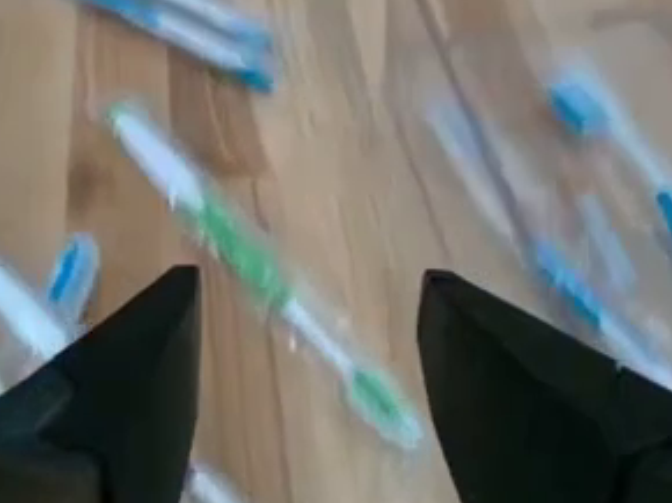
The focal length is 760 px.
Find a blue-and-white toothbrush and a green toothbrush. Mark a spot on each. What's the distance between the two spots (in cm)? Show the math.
Blue-and-white toothbrush: at (582, 105), depth ~ 31.4 cm
Green toothbrush: at (218, 226), depth ~ 29.4 cm
Difference in the image plane ~ 15.9 cm
Depth difference = 31.4 - 29.4 = 2.0 cm
Distance = sqrt(difference in the image plane**2 + depth difference**2) = sqrt(15.9**2 + 2.0**2) = 16.0 cm
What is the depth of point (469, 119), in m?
0.32
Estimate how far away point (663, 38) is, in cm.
34.0
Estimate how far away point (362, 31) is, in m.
0.35
